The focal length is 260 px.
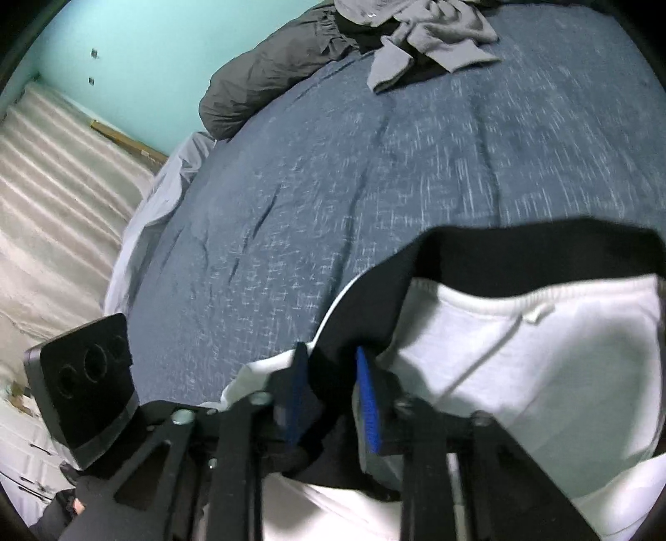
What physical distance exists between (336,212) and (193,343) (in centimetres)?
25.4

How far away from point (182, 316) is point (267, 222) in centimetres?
22.4

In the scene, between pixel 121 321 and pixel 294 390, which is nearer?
pixel 294 390

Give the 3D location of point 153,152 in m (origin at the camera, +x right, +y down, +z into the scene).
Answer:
(-1.239, -0.910, 1.270)

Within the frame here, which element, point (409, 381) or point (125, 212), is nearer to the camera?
point (409, 381)

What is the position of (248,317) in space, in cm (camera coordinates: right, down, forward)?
(-8.1, 3.3, 23.6)

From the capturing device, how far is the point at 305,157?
304 mm

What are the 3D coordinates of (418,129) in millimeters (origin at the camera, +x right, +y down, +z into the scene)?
(80, -142, 195)

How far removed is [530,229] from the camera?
0.09 meters

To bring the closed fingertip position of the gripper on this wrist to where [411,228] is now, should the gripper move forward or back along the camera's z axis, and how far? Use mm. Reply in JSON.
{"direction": "forward", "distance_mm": 29}

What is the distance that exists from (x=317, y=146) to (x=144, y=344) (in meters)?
0.58

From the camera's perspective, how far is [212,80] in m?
0.63

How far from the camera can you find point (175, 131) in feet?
3.72

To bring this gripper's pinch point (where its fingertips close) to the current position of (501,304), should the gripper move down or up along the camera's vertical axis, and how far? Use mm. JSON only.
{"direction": "up", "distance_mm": 27}

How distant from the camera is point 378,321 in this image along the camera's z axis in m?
0.12

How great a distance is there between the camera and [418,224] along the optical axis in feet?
0.51

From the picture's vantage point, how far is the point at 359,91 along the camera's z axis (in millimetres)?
310

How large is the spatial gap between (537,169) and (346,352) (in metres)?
0.16

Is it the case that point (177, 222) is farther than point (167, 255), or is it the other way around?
point (177, 222)

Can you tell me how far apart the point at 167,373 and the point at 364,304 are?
0.39m

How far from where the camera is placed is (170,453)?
0.05 m

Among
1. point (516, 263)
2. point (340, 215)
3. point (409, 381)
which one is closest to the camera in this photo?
point (516, 263)

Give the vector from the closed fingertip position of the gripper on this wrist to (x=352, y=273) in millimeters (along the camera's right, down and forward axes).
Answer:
(13, -43, 45)

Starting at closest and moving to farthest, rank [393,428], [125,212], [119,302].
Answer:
[393,428] → [119,302] → [125,212]

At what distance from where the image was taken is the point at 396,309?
0.11 metres

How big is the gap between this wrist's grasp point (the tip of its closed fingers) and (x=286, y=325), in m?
0.08

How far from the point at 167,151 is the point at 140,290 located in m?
1.16
